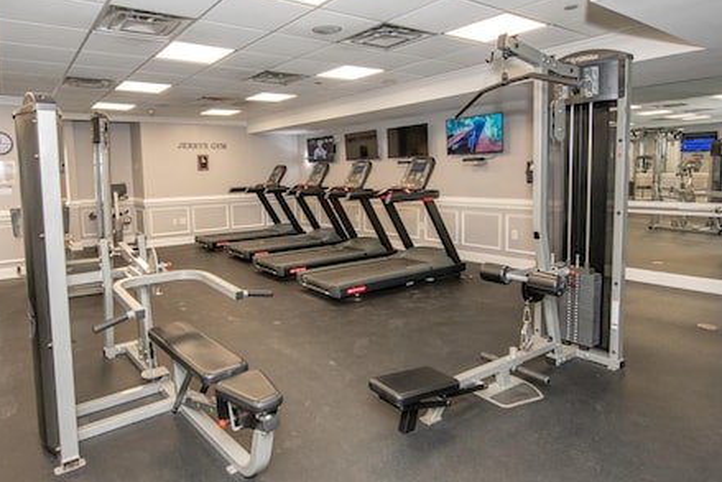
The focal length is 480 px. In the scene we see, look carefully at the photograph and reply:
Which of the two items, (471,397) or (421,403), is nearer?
(421,403)

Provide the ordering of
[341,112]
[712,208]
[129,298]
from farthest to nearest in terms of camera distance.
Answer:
1. [341,112]
2. [712,208]
3. [129,298]

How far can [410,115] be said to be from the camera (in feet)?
27.7

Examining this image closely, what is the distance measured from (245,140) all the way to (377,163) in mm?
3223

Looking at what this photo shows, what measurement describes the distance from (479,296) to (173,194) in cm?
669

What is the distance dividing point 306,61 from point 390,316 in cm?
294

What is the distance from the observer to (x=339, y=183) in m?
10.3

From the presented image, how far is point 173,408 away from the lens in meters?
2.93

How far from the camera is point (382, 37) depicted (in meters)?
4.46

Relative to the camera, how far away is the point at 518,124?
717cm

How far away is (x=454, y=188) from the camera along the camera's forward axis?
812cm

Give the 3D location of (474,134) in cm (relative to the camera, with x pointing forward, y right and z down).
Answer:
(759, 170, -166)

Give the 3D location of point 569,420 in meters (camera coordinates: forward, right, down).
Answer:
(3.07, 1.22, 1.07)

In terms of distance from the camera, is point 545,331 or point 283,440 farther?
point 545,331

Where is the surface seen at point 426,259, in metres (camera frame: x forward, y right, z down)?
(6.73, 0.86, 0.24)

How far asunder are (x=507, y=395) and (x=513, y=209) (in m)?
4.41

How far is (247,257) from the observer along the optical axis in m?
7.86

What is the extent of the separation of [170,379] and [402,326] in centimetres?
229

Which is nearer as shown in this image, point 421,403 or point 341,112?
point 421,403

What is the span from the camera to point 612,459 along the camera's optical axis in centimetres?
268

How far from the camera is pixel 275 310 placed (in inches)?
203

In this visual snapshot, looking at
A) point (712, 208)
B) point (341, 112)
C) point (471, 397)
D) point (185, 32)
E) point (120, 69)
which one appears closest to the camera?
point (471, 397)

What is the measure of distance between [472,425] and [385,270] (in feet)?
10.9
